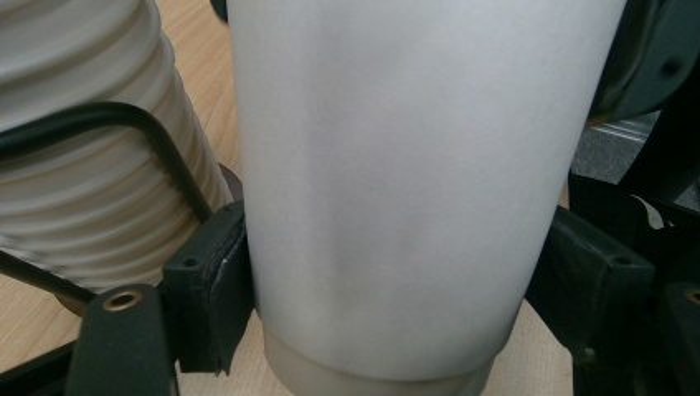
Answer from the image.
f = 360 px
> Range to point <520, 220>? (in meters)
about 0.061 meters
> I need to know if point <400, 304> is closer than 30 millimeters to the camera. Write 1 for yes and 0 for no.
0
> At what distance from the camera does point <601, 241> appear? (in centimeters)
about 7.2 centimeters
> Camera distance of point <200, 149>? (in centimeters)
about 15.0 centimeters
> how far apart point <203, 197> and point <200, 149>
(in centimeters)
about 2.1 centimeters
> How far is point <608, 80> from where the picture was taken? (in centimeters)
about 6.0 centimeters
